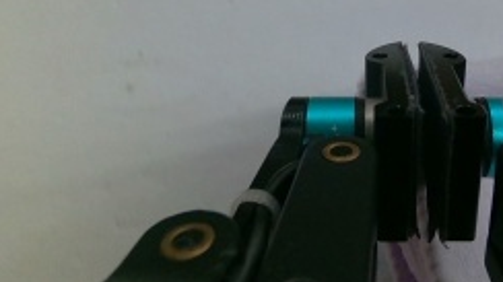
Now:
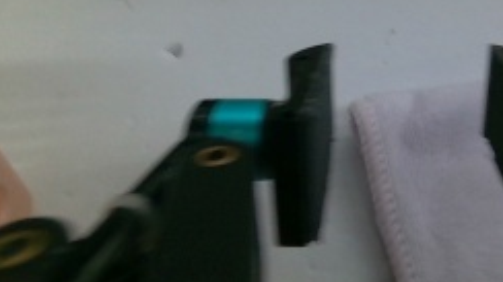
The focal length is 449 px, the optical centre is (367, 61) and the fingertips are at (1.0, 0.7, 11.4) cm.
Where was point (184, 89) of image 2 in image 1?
out of view
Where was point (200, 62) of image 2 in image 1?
[1, 10]
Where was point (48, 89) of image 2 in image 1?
out of view
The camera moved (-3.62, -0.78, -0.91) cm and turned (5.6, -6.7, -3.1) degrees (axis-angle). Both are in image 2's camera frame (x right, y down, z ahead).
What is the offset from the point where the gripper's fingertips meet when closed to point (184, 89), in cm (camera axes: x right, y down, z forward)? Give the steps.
Same point in image 1: out of view, so can't triangulate
Estimated depth ~ 15.2 cm
Right of the camera = (x - centre x) * depth / focal length = (184 - 367) * 15.2 / 449 = -6.2 cm
Down from the camera = (y - centre y) * depth / focal length = (89 - 61) * 15.2 / 449 = 0.9 cm
From the fingertips = (right, down, depth) - fingertips = (-6.2, 0.9, 15.2) - (1.0, 0.7, 11.4) = (-7.2, 0.2, 3.8) cm
Would the fingertips close on that exact spot? no
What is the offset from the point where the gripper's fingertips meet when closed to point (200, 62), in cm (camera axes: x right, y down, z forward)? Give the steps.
Same point in image 1: (1, 10)
Lens distortion: small
Without the rotation = (1, 10) rotated by (-5.6, 6.7, 3.1) degrees = (85, 40)
Shift in x = 85 - 200 = -115 px
Pixels from centre = 85 - 367 = -282 px
Depth = (focal length * move right - pixels from centre * move ahead) / shift = (449 * (-3.62) - (-282) * (-0.91)) / (-115) = (-1625.38 - 256.62) / (-115) = -1882 / (-115) = 16.4 cm
Right of the camera = (x - centre x) * depth / focal length = (200 - 367) * 16.4 / 449 = -6.1 cm
Down from the camera = (y - centre y) * depth / focal length = (62 - 61) * 16.4 / 449 = 0.0 cm
From the fingertips = (right, down, depth) - fingertips = (-6.1, 0.0, 16.4) - (1.0, 0.7, 11.4) = (-7.1, -0.7, 5.0) cm
Would the fingertips close on that exact spot? no
